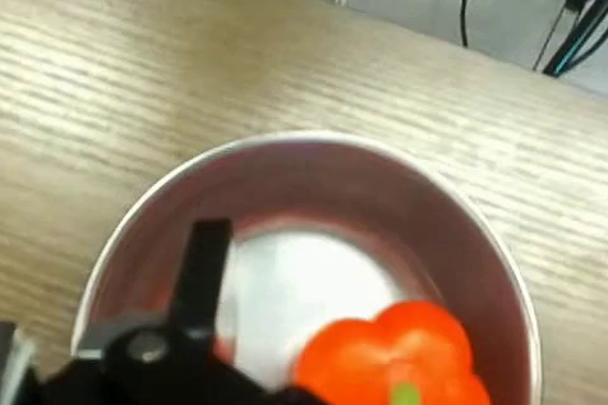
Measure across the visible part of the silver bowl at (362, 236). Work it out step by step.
Physical size ≈ 12.5 cm
Edge pixels: (120, 223), (534, 319)
Apparent size = √((534 - 120)² + (319 - 223)²) = 425 px
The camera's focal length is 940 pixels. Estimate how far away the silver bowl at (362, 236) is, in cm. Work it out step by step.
Distance = focal length · physical size / apparent size = 940 · 12.5 / 425 = 27.6 cm
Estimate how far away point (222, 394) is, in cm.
10.4
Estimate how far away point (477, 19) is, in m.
1.065
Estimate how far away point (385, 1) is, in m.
1.064
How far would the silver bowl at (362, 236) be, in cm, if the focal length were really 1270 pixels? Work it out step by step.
Distance = focal length · physical size / apparent size = 1270 · 12.5 / 425 = 37.4 cm
